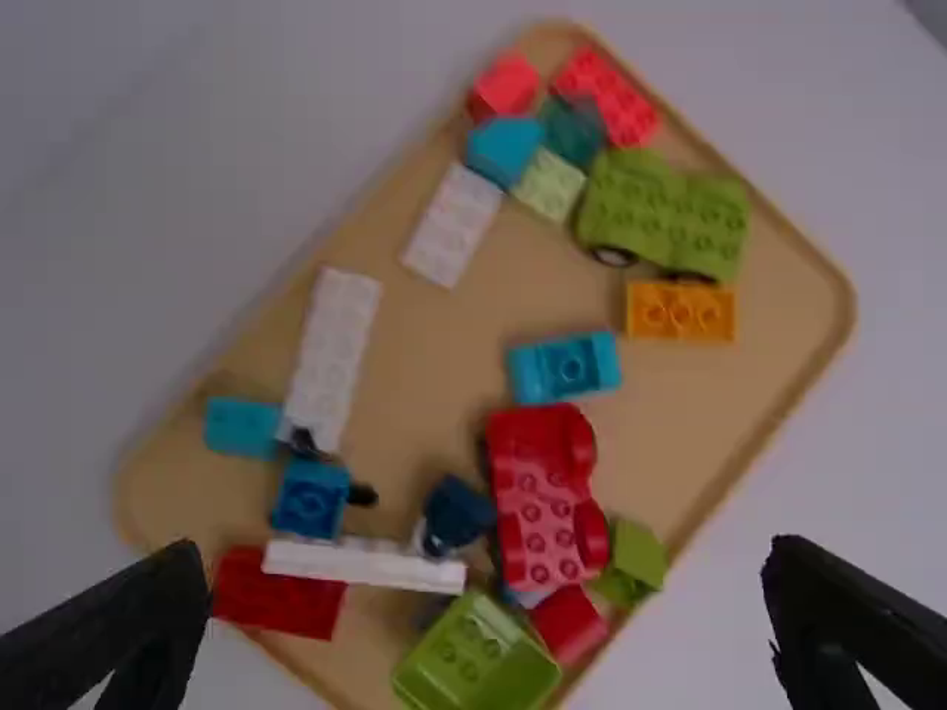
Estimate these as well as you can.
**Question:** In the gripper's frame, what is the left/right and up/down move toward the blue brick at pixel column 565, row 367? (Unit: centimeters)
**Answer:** right 4.3, then down 7.0

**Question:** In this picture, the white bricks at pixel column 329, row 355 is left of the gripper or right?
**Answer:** left

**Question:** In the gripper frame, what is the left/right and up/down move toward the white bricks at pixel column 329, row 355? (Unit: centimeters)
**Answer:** left 8.6, then down 6.3

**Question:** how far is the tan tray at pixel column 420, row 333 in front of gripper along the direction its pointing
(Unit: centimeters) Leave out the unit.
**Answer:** 22.9

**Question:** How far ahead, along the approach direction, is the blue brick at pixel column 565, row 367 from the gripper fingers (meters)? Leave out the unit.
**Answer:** 0.213

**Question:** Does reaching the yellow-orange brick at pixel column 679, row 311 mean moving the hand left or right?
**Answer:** right

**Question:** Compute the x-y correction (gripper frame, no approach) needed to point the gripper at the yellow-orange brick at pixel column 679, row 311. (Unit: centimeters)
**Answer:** right 10.8, then down 4.5

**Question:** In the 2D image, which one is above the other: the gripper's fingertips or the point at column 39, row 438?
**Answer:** the point at column 39, row 438

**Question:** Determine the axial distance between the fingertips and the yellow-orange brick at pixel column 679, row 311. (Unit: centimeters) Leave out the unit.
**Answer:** 23.3

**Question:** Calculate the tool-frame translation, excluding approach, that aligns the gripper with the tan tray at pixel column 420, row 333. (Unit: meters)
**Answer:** left 0.037, then down 0.057

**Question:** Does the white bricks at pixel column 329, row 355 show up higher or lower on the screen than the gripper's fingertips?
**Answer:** higher

